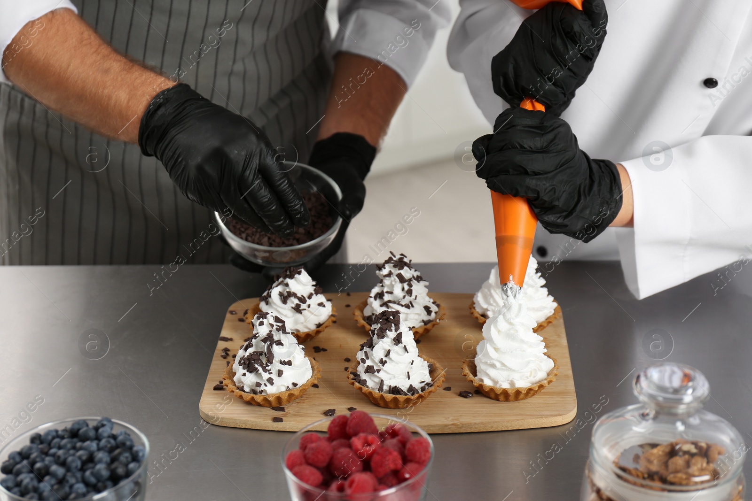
the glass bowl of chocolate chips at (301, 237) - width - 111 millimeters
the tartlet with whipped cream at (511, 354) breadth - 73 millimeters
longest extent of the wooden cutting board - 299 millimeters
measured distance the glass bowl of chocolate chips at (301, 237) to the black latex glove at (221, 160) - 131 millimeters
